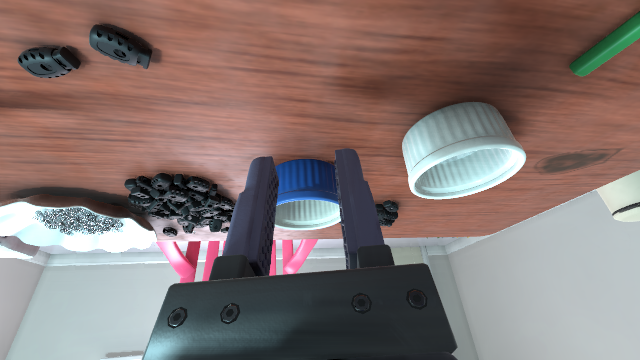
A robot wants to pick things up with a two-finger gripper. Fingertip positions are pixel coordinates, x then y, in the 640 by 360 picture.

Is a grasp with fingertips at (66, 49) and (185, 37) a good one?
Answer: No

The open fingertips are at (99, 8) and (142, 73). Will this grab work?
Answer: Yes

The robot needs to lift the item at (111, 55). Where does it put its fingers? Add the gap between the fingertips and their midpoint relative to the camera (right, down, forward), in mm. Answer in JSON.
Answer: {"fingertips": [[123, 67], [126, 14]], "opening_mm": 38, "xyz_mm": [-111, -78, 151]}

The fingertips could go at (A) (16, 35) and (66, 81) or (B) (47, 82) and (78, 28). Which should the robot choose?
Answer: A

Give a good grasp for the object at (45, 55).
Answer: [[19, 27], [81, 84]]

